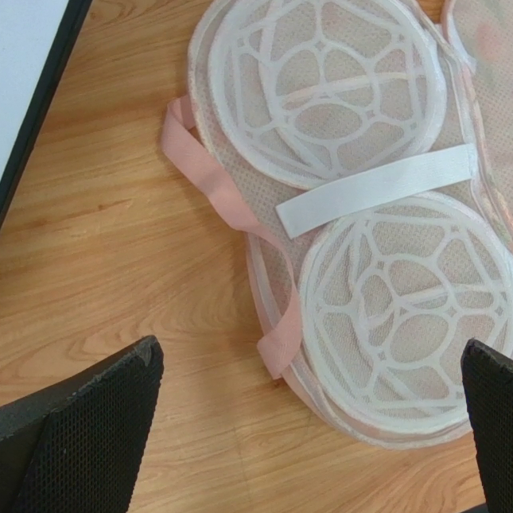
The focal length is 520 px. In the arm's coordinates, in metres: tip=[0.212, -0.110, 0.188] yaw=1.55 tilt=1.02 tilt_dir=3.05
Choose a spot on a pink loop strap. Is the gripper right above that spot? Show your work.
Pink loop strap: pixel (279, 344)
Spot straight below the gripper: (284, 353)
Gap right in the image ~ -0.003 m
Gap up in the image ~ 0.004 m
Image right, in the arm's axes = (cos(yaw), sin(yaw)) = (cos(1.55), sin(1.55)) = (0.021, 1.000)
Image up, in the arm's axes = (-sin(yaw), cos(yaw)) = (-1.000, 0.021)
Move = gap right * image right + gap up * image up = -0.003 * (0.021, 1.000) + 0.004 * (-1.000, 0.021) = (-0.004, -0.003) m
New position = tip + move = (0.212, -0.110) + (-0.004, -0.003) = (0.208, -0.113) m
Length of the move = sqrt((-0.004)**2 + (-0.003)**2) = 0.005 m
Lined up (within 0.02 m)? 0.005 < 0.02, so yes
